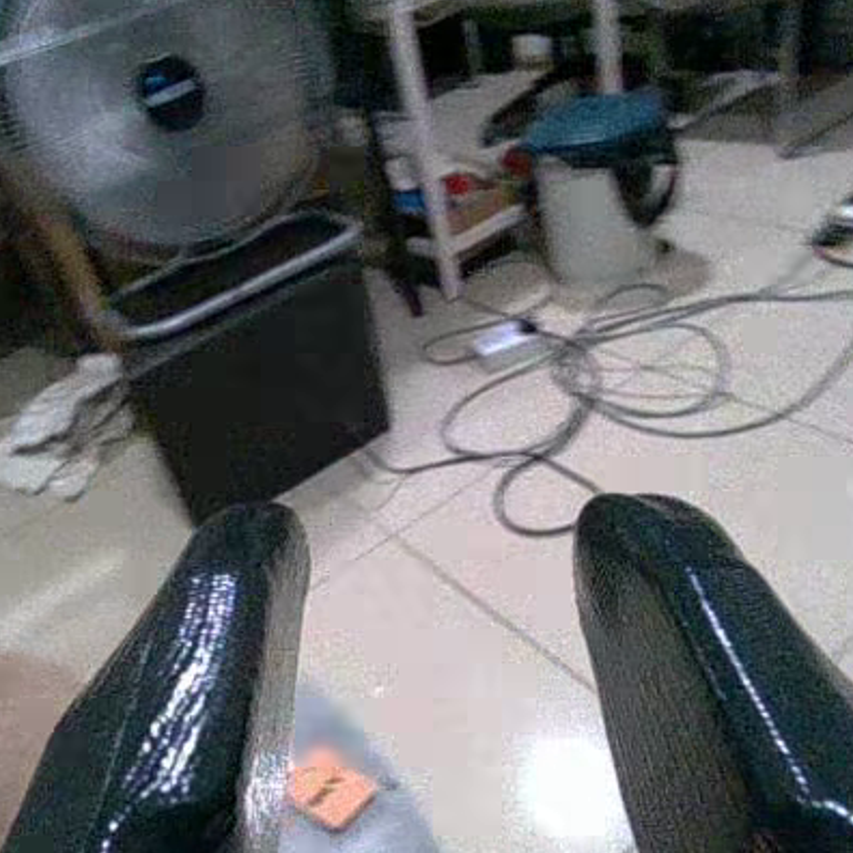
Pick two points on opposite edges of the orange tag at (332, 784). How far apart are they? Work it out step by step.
Real size ≈ 3.6 cm
Edges: (309, 815), (346, 767)
Size in pixels = √((346 - 309)² + (815 - 767)²) = 61 px
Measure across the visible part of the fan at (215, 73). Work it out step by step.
Real size ≈ 43.9 cm
Edges: (46, 196), (310, 5)
Size in pixels = √((310 - 46)² + (196 - 5)²) = 326 px
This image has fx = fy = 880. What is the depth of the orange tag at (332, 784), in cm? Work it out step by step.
Depth = focal length · real size / size in pixels = 880 · 3.6 / 61 = 51.9 cm
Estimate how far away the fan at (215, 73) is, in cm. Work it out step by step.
Depth = focal length · real size / size in pixels = 880 · 43.9 / 326 = 118.5 cm
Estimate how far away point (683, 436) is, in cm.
125.9
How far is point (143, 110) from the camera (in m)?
1.13
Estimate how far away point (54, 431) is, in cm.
155.7
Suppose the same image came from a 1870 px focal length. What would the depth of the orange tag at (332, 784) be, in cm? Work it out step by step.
Depth = focal length · real size / size in pixels = 1870 · 3.6 / 61 = 110.4 cm
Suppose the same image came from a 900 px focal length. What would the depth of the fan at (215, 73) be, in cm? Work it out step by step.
Depth = focal length · real size / size in pixels = 900 · 43.9 / 326 = 121.2 cm
